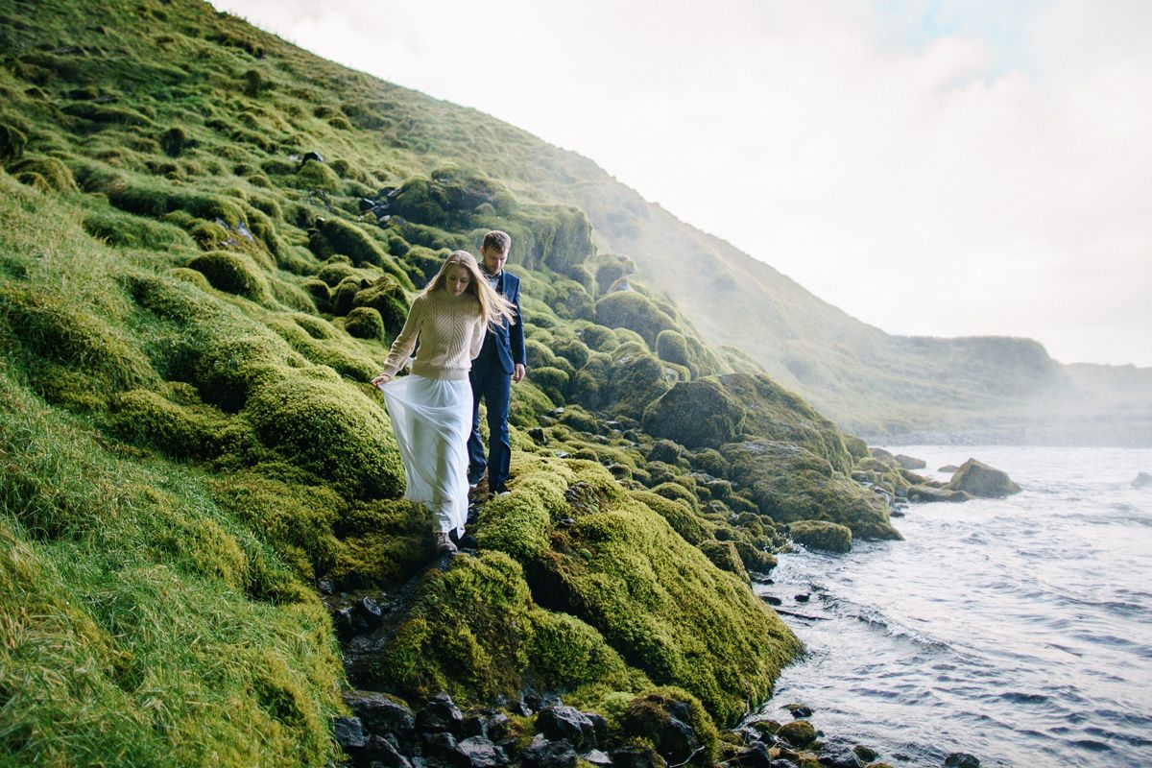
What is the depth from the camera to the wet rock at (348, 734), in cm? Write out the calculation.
Edge pixels: (349, 717), (349, 751)
Real size parallel to the image plane ≈ 27.9 cm
Size in the image = 751 - 717 = 34 px
Focal length ≈ 640 px
Distance from the camera = focal length · real size / size in the image = 640 · 27.9 / 34 = 525.2 cm
